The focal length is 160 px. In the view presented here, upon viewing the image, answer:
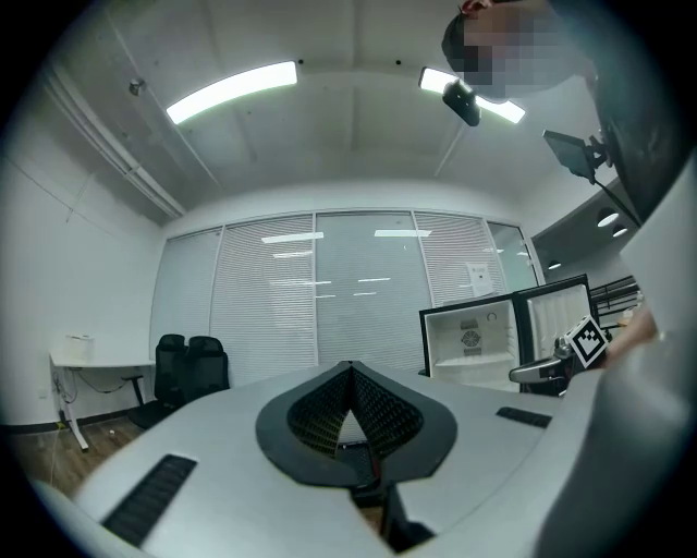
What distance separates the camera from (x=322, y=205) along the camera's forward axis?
1.73 m

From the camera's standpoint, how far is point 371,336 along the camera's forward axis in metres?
1.39

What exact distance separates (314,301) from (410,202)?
1.58 metres

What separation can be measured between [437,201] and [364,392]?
7.689ft

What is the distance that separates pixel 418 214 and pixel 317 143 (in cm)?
174.4

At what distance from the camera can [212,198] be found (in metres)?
1.77

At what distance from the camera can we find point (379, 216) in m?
1.73

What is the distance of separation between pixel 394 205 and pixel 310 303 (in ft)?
4.67

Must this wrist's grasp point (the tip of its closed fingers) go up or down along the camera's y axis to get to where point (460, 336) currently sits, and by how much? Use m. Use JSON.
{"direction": "down", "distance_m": 0.226}

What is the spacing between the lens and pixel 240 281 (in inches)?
58.29

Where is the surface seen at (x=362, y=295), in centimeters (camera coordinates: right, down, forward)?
(12.1, 11.0, 148.4)

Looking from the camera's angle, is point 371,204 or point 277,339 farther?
point 371,204

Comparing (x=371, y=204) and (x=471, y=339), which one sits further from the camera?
(x=371, y=204)

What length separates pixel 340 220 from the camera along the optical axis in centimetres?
170.1

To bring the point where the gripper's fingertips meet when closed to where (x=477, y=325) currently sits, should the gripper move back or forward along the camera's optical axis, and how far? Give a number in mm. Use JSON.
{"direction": "forward", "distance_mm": 604}

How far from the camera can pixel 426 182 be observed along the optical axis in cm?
191.5

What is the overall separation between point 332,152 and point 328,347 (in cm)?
257.0

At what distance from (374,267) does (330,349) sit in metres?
0.85

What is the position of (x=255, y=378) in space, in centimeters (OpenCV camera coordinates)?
(-83.0, 84.6, 123.6)

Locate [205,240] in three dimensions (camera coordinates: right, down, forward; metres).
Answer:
(-1.747, -0.531, 1.605)

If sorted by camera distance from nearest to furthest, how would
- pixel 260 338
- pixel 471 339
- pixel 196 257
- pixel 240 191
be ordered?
1. pixel 471 339
2. pixel 260 338
3. pixel 196 257
4. pixel 240 191

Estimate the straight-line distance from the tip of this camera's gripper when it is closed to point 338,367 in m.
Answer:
0.02

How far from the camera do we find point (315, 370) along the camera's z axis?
3.80 inches

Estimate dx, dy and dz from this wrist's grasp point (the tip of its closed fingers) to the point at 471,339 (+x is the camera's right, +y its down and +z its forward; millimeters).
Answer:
(625, 235, 607)

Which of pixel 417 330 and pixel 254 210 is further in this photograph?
pixel 254 210

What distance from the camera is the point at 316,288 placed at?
1491mm

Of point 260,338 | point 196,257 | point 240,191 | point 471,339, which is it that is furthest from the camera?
point 240,191
